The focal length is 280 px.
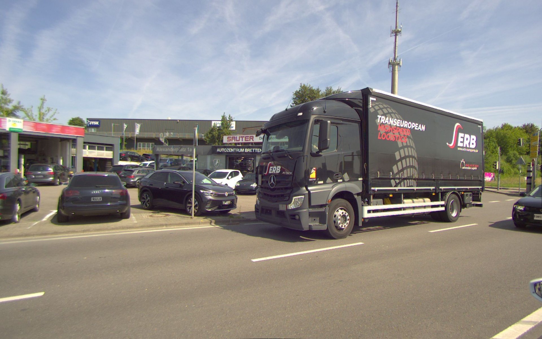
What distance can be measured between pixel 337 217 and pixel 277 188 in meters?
2.01

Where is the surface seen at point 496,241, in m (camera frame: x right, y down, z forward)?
(5.41, 1.63, 6.73)

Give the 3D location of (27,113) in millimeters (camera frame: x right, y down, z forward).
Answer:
(-34057, -7772, 38502)

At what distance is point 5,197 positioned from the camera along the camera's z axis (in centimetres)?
749

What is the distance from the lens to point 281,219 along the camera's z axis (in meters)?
7.74

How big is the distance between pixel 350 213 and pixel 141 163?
33728mm

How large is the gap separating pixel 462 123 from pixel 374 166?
5.53 m

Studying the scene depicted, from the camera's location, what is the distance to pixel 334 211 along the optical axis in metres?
7.08

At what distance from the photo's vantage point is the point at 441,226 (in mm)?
8690

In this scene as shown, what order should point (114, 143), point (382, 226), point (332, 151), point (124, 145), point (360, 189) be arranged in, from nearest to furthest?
point (332, 151)
point (360, 189)
point (382, 226)
point (114, 143)
point (124, 145)

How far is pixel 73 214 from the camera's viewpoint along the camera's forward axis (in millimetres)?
9524

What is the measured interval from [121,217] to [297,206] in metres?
5.78

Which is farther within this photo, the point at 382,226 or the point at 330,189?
the point at 382,226

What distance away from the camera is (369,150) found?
7881mm

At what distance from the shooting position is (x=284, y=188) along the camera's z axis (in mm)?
7990

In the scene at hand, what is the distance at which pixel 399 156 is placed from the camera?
27.3ft

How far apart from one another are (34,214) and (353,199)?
406 inches

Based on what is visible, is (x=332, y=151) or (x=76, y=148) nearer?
(x=332, y=151)

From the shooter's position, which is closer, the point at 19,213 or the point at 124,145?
the point at 19,213

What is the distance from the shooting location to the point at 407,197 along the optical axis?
9167 mm

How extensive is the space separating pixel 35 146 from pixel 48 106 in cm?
844

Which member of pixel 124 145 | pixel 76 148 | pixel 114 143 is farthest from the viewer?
pixel 124 145

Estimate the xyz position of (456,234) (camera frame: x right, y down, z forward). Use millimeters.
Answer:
(4944, 1627, 7511)
